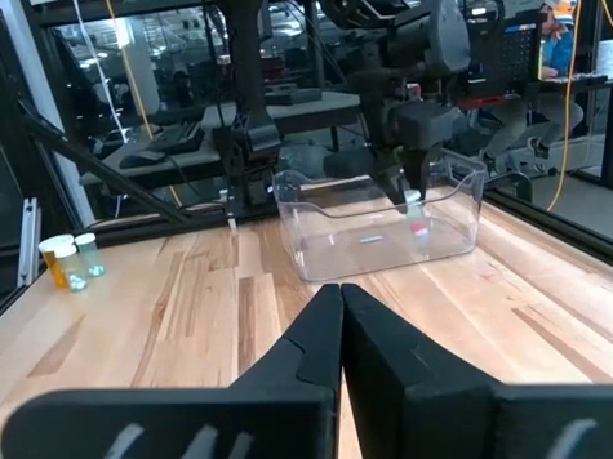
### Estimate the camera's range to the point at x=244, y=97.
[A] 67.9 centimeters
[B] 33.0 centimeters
[A] 67.9 centimeters

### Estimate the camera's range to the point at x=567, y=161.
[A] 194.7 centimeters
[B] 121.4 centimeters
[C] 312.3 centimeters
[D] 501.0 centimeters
[C] 312.3 centimeters

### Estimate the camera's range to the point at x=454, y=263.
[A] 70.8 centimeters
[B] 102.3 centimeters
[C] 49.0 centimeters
[C] 49.0 centimeters

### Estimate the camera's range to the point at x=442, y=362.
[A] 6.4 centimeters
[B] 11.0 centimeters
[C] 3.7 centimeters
[A] 6.4 centimeters

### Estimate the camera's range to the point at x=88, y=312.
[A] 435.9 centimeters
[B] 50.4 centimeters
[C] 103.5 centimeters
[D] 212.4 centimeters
[B] 50.4 centimeters

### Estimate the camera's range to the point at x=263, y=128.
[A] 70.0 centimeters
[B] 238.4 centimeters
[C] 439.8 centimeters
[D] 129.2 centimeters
[A] 70.0 centimeters

